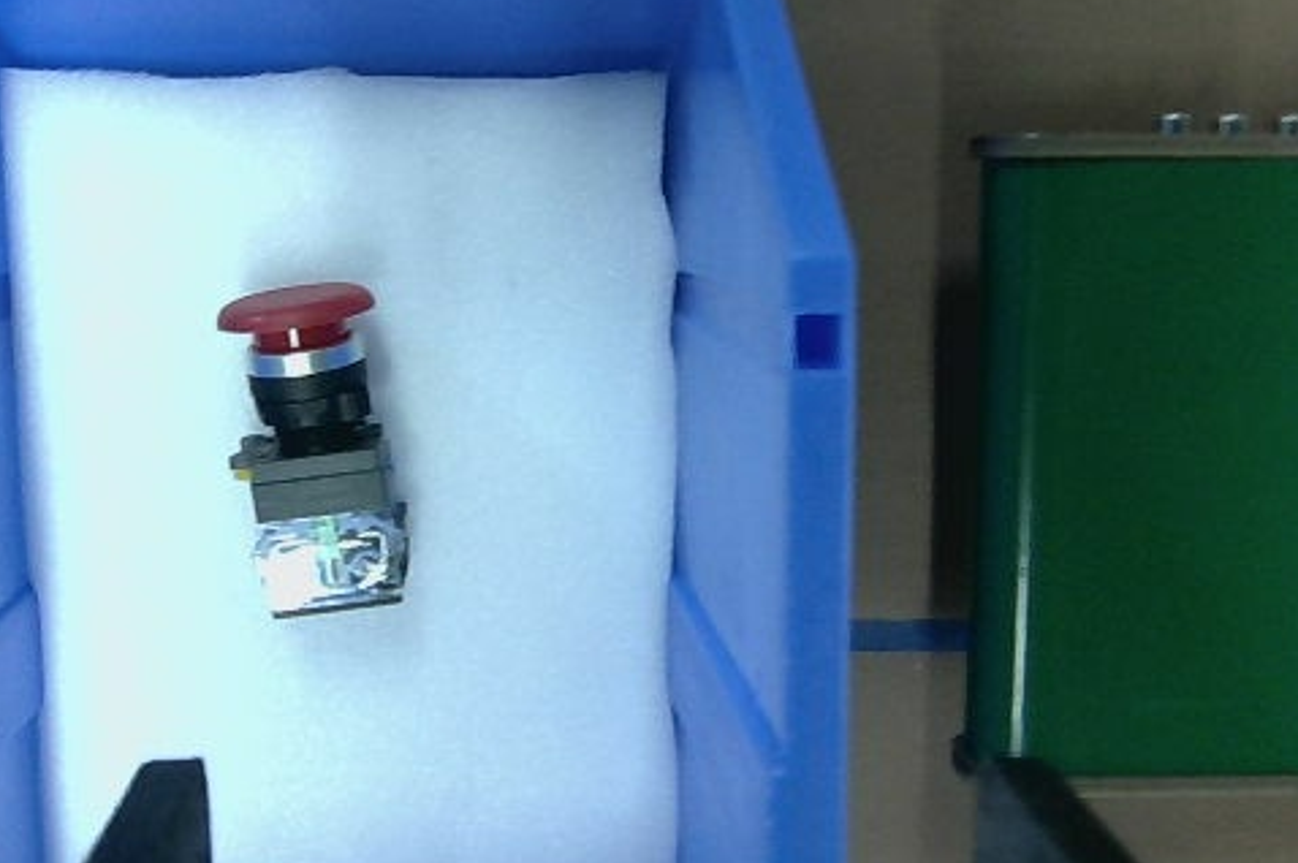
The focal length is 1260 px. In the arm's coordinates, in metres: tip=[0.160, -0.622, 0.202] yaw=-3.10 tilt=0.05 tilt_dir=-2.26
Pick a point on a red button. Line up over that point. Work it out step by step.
Red button: at (291, 318)
Spot straight below the gripper: (536, 498)
Error right in the picture ≈ -0.057 m
Error up in the picture ≈ 0.051 m
Picture right, in the arm's axes = (cos(yaw), sin(yaw)) = (cos(-3.10), sin(-3.10)) = (-0.999, -0.042)
Picture up, in the arm's axes = (-sin(yaw), cos(yaw)) = (0.042, -0.999)
Move = error right × picture right + error up × picture up = -0.057 × (-0.999, -0.042) + 0.051 × (0.042, -0.999) = (0.059, -0.049) m
Target = tip + move = (0.160, -0.622) + (0.059, -0.049) = (0.219, -0.671) m
Length of the move = √(0.059² + (-0.049)²) = 0.077 m
Already lined up (within 0.02 m)? 0.077 ≥ 0.02, so no
